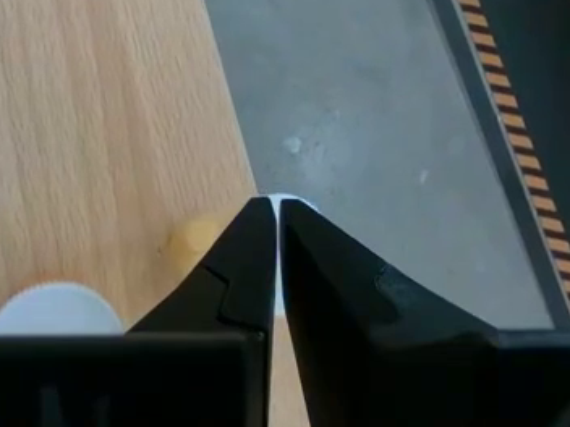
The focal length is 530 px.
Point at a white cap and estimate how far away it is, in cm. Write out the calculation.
Location: (54, 309)
Edges: (0, 308), (112, 308)
Size in the image = 112 - 0 = 112 px
Actual size ~ 2.0 cm
Depth = focal length * actual size / size in the image = 530 * 2.0 / 112 = 9.5 cm
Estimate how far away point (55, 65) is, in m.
0.166
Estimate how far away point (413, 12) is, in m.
1.460
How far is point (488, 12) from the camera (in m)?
1.552
